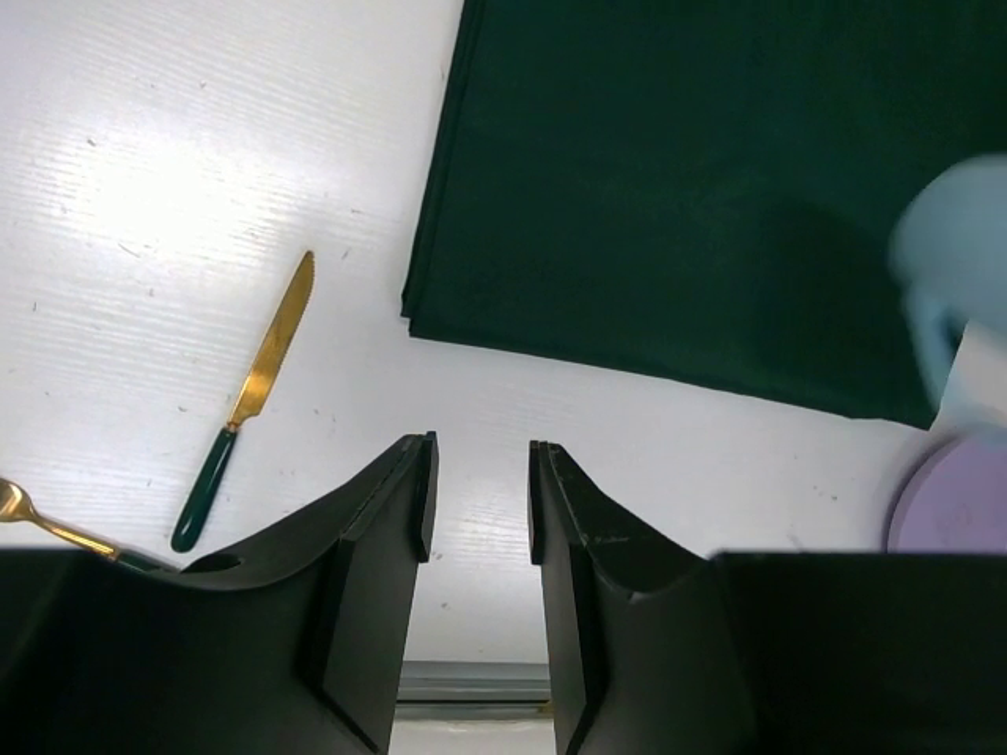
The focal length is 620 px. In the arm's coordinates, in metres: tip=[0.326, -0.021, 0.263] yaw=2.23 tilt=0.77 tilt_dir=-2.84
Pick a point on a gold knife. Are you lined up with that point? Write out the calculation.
Gold knife: pixel (277, 338)
Going straight down, the gripper lands at: (365, 341)
Error right in the picture: about -0.052 m
Error up in the picture: about 0.003 m
Picture right, in the arm's axes = (cos(yaw), sin(yaw)) = (cos(2.23), sin(2.23)) = (-0.612, 0.790)
Picture up, in the arm's axes = (-sin(yaw), cos(yaw)) = (-0.790, -0.612)
Move = error right * picture right + error up * picture up = -0.052 * (-0.612, 0.790) + 0.003 * (-0.790, -0.612) = (0.029, -0.043) m
Goal = tip + move = (0.326, -0.021) + (0.029, -0.043) = (0.355, -0.064) m
Length of the move = sqrt(0.029^2 + (-0.043)^2) = 0.052 m
Lined up (within 0.02 m)? 0.052 >= 0.02, so no
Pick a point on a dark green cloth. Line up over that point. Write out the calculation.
Dark green cloth: pixel (672, 181)
Going straight down, the gripper lands at: (365, 341)
Error right in the picture: about 0.205 m
Error up in the picture: about 0.104 m
Picture right, in the arm's axes = (cos(yaw), sin(yaw)) = (cos(2.23), sin(2.23)) = (-0.612, 0.790)
Picture up, in the arm's axes = (-sin(yaw), cos(yaw)) = (-0.790, -0.612)
Move = error right * picture right + error up * picture up = 0.205 * (-0.612, 0.790) + 0.104 * (-0.790, -0.612) = (-0.208, 0.098) m
Goal = tip + move = (0.326, -0.021) + (-0.208, 0.098) = (0.118, 0.077) m
Length of the move = sqrt((-0.208)^2 + 0.098^2) = 0.230 m
Already lined up (within 0.02 m)? 0.230 >= 0.02, so no
